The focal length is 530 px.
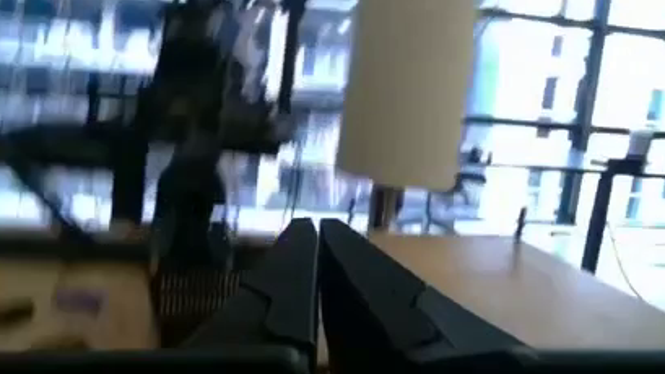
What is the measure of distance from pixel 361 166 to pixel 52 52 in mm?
1265

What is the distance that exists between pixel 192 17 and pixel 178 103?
0.108 m

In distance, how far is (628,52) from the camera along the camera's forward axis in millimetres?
2816

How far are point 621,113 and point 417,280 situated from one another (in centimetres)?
319.6

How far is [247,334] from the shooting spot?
0.203 feet

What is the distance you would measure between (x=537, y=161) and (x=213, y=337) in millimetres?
2908

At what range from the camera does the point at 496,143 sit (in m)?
2.680

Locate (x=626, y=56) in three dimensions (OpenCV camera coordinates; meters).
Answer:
(1.496, -0.676, 2.817)

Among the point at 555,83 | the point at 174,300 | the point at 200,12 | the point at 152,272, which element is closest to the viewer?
the point at 200,12

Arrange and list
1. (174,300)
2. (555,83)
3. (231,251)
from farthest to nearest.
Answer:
(555,83)
(231,251)
(174,300)

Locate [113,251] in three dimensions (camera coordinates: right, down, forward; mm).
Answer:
(-314, 92, 732)

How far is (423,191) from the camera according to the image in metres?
0.686

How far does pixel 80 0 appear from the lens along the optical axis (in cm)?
150.4

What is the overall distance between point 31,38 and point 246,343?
1.743 metres

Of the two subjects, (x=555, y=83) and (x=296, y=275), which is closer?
(x=296, y=275)

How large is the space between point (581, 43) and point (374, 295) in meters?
3.001

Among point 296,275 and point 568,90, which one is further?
point 568,90

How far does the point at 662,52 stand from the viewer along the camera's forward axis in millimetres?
2884

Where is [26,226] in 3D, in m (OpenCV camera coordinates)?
(-0.454, 0.061, 0.743)

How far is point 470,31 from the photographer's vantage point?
682 millimetres

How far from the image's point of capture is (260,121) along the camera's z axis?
1.846 ft

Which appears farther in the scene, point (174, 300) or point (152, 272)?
point (152, 272)

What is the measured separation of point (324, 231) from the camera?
0.320 ft
